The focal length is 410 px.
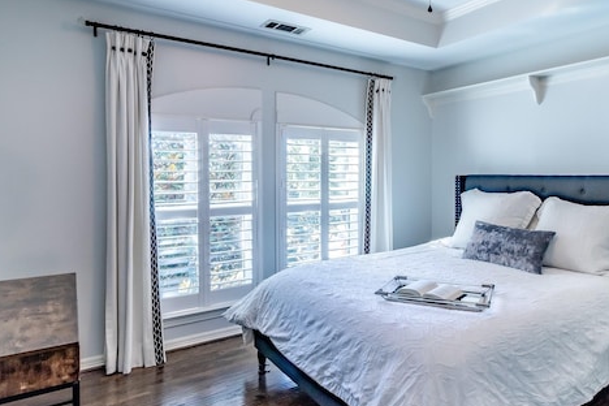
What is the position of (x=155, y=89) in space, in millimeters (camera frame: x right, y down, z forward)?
(-1082, -840, 3096)

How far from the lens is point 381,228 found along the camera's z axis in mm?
4086

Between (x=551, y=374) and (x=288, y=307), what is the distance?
1338 millimetres

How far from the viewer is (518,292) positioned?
6.96ft

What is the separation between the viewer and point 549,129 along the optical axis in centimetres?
336

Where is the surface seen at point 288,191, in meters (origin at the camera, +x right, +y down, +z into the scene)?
(-0.13, -0.10, 3.65)

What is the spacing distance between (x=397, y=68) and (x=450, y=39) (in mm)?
828

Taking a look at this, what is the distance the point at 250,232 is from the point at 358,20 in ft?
6.32

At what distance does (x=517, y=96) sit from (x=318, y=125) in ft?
6.11

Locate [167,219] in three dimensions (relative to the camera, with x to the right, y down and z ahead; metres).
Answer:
(-1.01, 0.12, 3.14)

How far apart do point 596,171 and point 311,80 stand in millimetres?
2513

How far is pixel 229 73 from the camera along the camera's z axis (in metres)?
3.38

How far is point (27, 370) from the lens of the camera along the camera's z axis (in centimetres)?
139

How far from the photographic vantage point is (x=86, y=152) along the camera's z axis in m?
2.92

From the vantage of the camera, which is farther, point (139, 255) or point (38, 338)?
point (139, 255)

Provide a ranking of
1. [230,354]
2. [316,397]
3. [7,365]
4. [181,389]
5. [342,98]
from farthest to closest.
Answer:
[342,98] > [230,354] > [181,389] > [316,397] > [7,365]

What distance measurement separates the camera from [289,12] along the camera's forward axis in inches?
114

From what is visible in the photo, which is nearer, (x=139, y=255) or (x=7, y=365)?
(x=7, y=365)

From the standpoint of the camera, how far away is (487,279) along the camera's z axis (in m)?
2.41

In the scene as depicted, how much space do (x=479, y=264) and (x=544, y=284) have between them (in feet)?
1.82

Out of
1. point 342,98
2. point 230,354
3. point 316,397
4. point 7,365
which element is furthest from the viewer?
point 342,98

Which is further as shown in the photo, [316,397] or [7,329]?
[316,397]

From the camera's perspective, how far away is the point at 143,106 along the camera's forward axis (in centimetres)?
297
